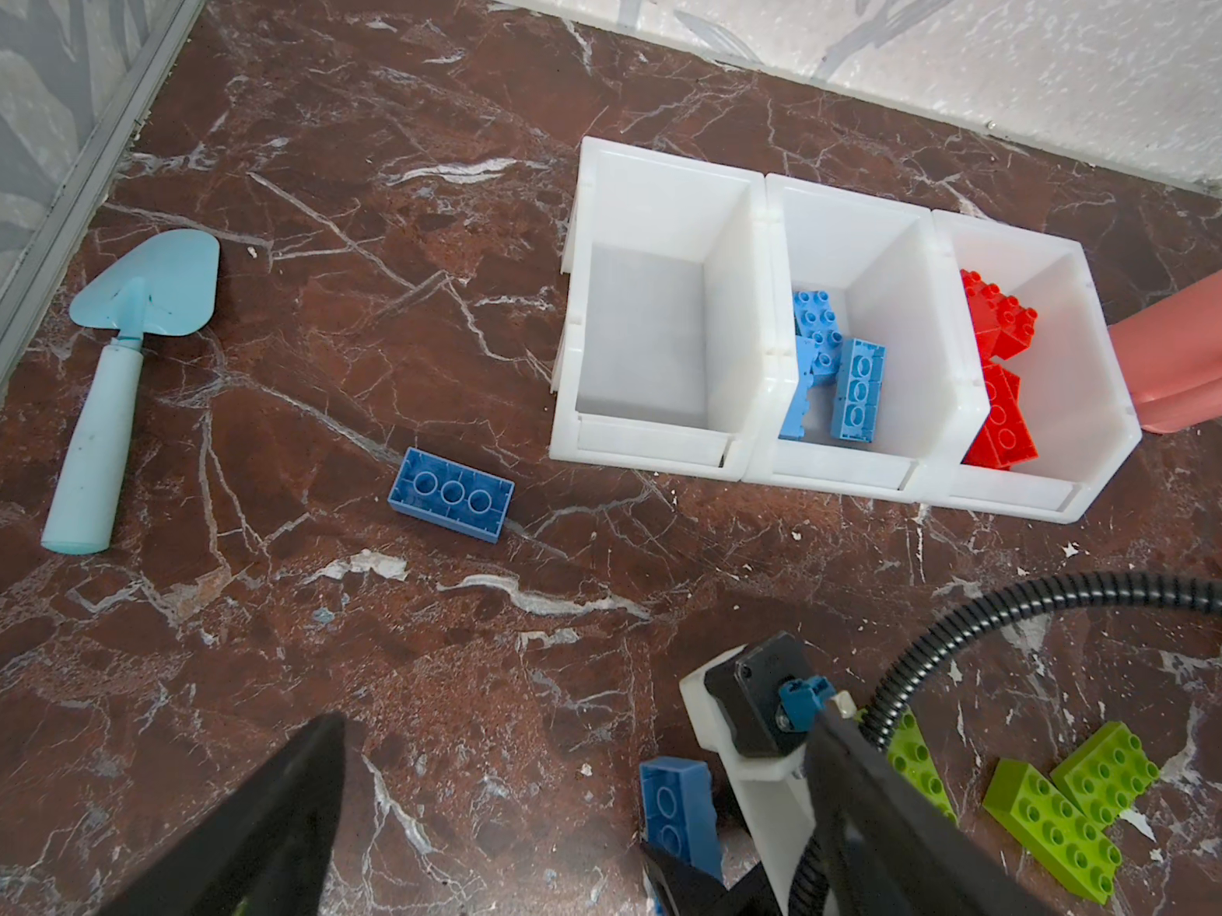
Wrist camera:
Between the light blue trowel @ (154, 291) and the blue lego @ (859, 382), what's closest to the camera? the light blue trowel
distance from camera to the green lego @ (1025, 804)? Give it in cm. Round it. approx. 30 cm
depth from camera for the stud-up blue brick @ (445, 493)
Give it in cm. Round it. approx. 30 cm
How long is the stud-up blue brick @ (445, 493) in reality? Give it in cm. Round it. approx. 7 cm
